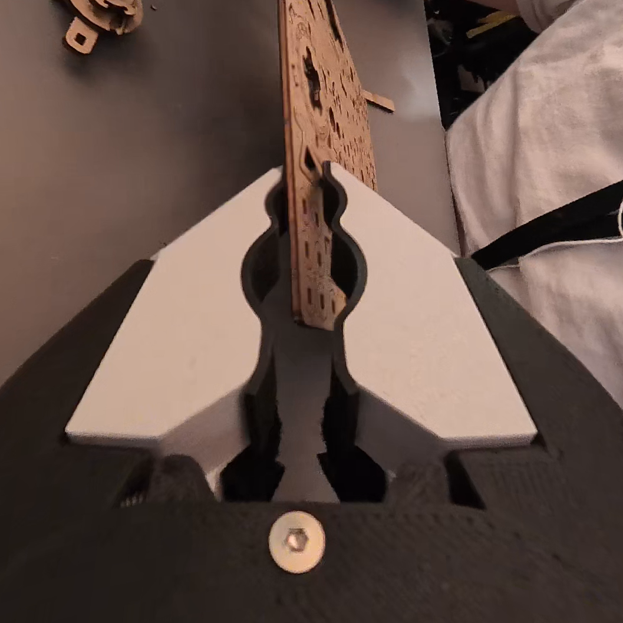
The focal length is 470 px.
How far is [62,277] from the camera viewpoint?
151mm

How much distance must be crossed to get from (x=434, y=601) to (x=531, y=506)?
0.018 meters

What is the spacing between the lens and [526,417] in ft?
0.233

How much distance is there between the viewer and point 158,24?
0.185 meters

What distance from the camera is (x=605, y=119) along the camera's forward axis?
0.306m

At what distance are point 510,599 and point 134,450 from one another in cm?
4.7

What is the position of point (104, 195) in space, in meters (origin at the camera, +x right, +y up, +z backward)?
(-0.073, 0.042, -0.163)

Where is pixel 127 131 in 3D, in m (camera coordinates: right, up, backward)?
(-0.070, 0.070, -0.171)

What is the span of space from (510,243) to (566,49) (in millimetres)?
158

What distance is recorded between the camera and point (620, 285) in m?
0.298

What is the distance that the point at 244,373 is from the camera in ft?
0.249

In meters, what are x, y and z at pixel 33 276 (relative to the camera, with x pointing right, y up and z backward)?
(-0.084, 0.012, -0.145)

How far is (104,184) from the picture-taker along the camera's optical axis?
0.534ft

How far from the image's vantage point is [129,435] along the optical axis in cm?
6.9

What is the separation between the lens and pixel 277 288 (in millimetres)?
221
